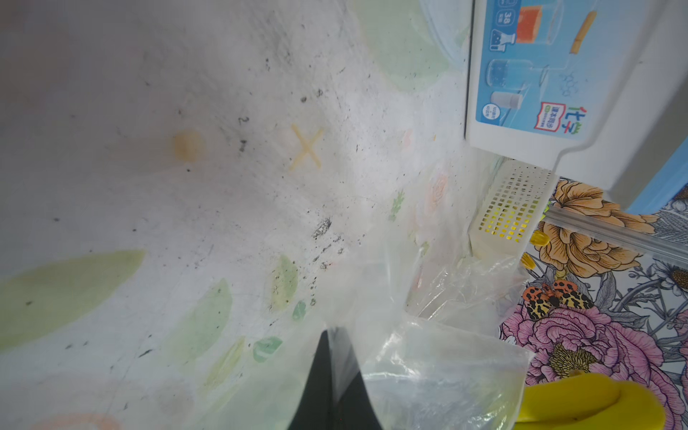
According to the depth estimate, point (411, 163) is 24.4 centimeters from the camera.
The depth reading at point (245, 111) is 11.0 centimeters.
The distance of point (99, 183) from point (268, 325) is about 12.7 centimeters.
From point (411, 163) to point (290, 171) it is 14.8 centimeters.
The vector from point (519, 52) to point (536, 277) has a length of 78.9 centimeters.
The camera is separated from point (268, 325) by 17.1 centimeters.
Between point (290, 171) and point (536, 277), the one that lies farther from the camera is point (536, 277).
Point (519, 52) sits 21.7 centimeters from the camera.
